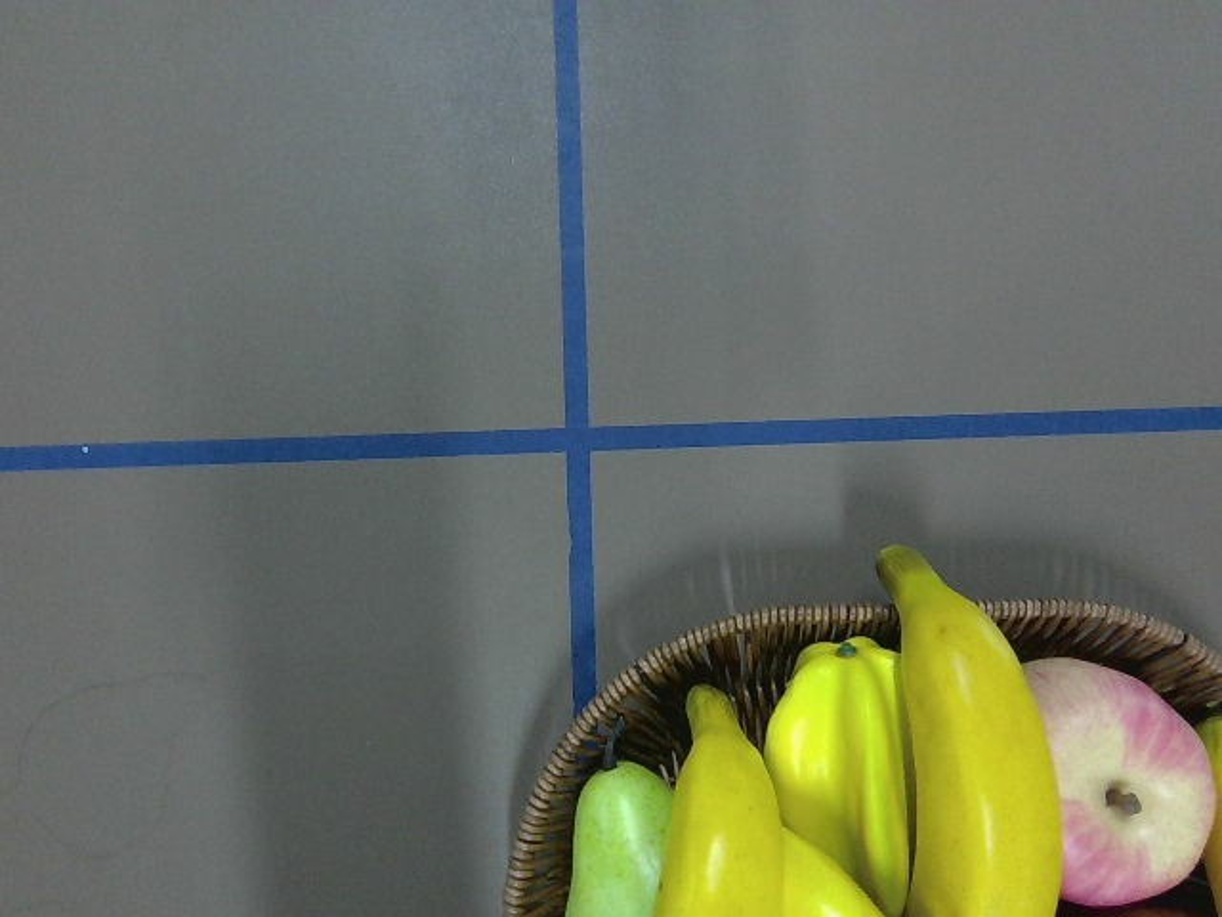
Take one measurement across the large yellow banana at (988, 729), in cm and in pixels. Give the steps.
Real size ≈ 3.9 cm
Opposite edges: (911, 736), (1040, 725)
Size in the image = √((1040 - 911)² + (736 - 725)²) = 129 px
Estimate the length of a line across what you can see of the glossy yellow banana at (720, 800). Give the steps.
Real size ≈ 3.2 cm
Opposite edges: (674, 800), (776, 800)
Size in the image = 776 - 674 = 102 px
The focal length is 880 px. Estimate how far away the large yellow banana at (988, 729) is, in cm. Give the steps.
Distance = focal length · real size / size in the image = 880 · 3.9 / 129 = 26.6 cm
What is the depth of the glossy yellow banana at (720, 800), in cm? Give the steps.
Distance = focal length · real size / size in the image = 880 · 3.2 / 102 = 27.6 cm
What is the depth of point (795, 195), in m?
0.376
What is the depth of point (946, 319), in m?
0.377
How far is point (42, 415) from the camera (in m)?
0.362
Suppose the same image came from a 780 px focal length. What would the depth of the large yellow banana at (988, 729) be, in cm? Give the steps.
Distance = focal length · real size / size in the image = 780 · 3.9 / 129 = 23.6 cm
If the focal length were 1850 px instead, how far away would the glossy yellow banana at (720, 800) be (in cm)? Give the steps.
Distance = focal length · real size / size in the image = 1850 · 3.2 / 102 = 58.0 cm
